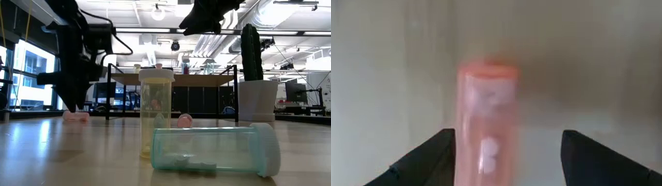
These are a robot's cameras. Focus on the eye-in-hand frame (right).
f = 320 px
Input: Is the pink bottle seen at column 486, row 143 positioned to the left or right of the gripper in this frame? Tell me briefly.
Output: Left.
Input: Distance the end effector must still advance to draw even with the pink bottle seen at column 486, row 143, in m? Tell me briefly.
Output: 0.016 m forward.
